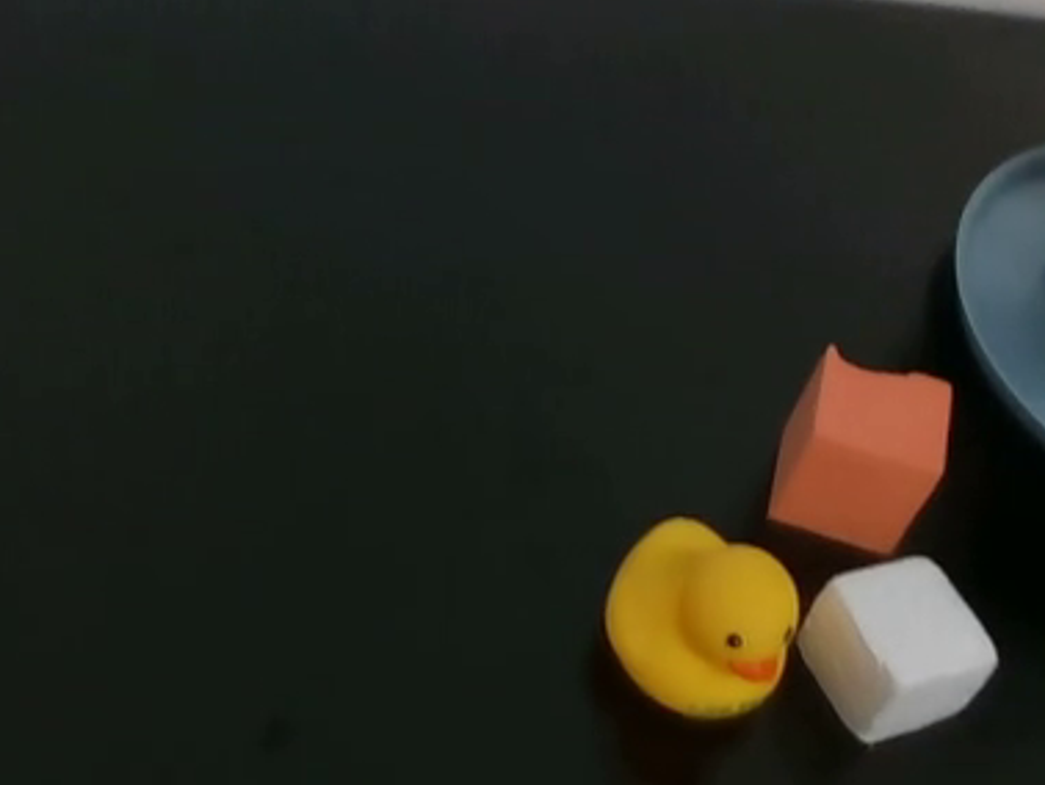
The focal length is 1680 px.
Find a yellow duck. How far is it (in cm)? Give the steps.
Position in the image: (703, 609)
Endpoints: (663, 706), (732, 546)
Size in the image = sqrt((732 - 663)**2 + (706 - 546)**2) = 174 px
True size ~ 4.1 cm
Depth = focal length * true size / size in the image = 1680 * 4.1 / 174 = 39.6 cm
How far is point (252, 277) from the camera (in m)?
0.472
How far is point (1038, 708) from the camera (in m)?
0.427
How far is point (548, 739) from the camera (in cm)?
38.9
